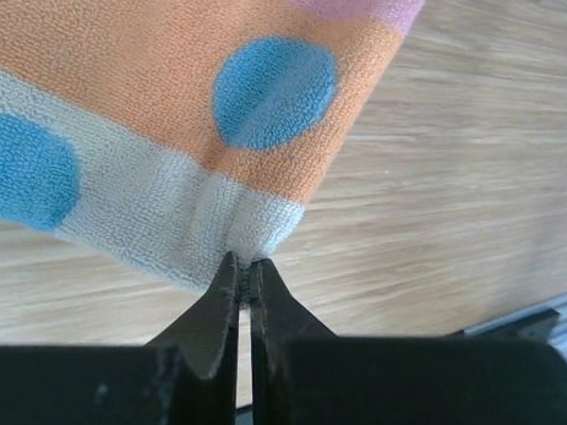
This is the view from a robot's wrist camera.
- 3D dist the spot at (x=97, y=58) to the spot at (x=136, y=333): 122 millimetres
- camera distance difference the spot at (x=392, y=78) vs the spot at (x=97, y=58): 86 millimetres
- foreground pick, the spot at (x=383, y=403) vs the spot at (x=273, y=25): the spot at (x=383, y=403)
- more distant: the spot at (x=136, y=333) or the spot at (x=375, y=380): the spot at (x=136, y=333)
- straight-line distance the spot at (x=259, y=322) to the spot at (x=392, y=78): 169 millimetres
